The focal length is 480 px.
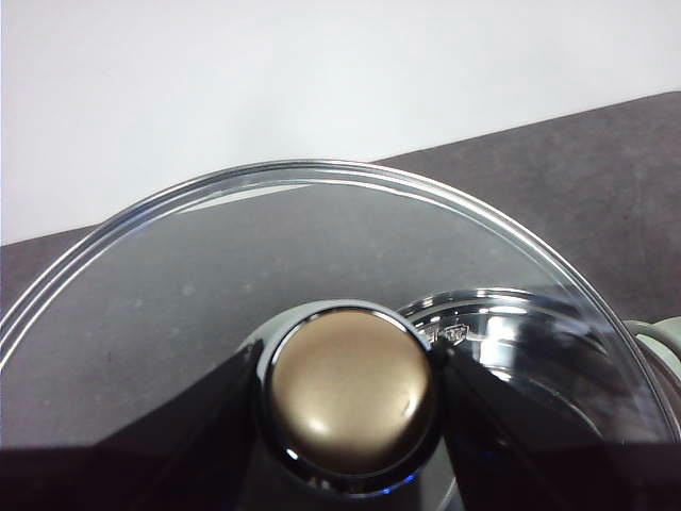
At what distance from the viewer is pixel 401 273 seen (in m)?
0.614

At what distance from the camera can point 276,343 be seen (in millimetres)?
115

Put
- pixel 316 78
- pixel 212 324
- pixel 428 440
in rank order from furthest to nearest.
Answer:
1. pixel 316 78
2. pixel 212 324
3. pixel 428 440

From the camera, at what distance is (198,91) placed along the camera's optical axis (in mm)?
666

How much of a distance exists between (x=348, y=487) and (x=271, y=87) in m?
0.668

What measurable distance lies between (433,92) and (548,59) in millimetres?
200

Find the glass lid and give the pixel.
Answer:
(213, 308)

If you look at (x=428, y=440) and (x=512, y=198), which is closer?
(x=428, y=440)

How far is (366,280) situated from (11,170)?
50.7cm

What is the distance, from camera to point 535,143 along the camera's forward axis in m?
0.843

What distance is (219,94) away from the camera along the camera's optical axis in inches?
26.63

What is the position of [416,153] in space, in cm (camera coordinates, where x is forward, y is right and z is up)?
(85.1, 12.0, 18.0)

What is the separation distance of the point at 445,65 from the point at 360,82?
0.449 feet

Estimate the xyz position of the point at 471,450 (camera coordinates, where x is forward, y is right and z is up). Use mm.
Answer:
(105, 27, -42)

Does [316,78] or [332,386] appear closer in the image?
[332,386]

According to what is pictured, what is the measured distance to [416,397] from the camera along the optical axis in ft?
0.353

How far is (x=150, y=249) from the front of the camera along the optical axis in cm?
71.1

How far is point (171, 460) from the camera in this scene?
0.080 metres
